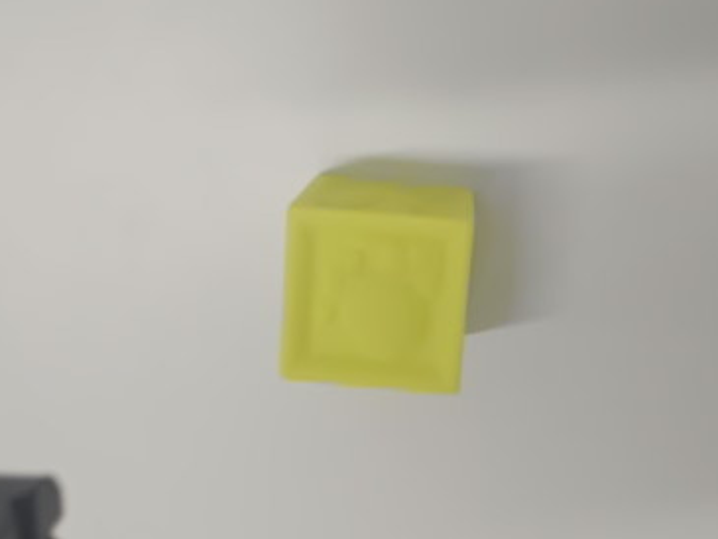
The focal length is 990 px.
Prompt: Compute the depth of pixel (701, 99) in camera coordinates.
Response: Depth: 0.316 m.

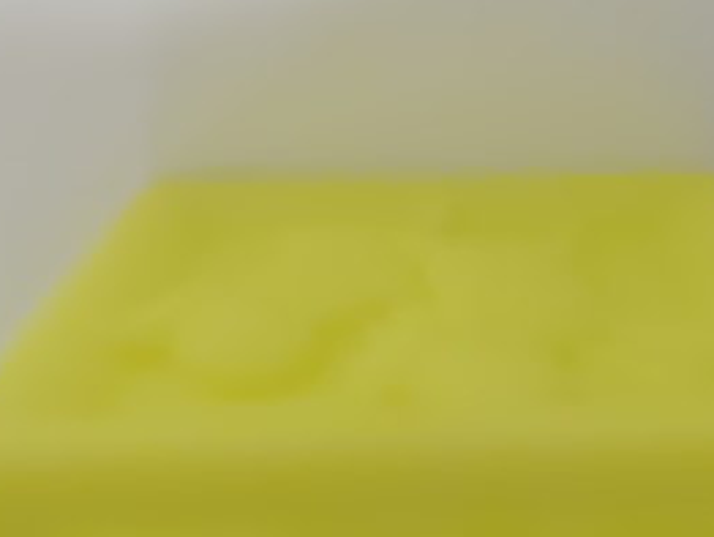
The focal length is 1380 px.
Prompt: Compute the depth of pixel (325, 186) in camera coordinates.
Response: Depth: 0.124 m.

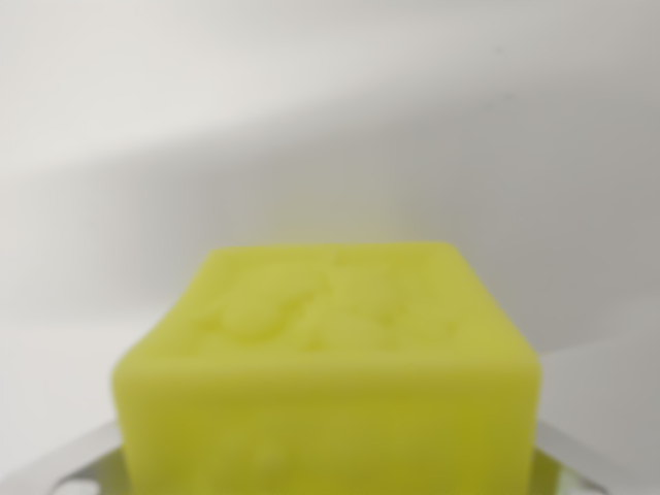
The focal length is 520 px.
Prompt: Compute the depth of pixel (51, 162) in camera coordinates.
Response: Depth: 0.133 m.

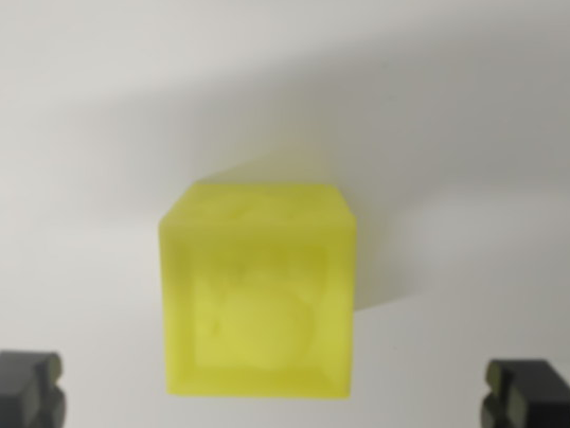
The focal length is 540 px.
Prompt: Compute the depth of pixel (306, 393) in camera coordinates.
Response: Depth: 0.160 m.

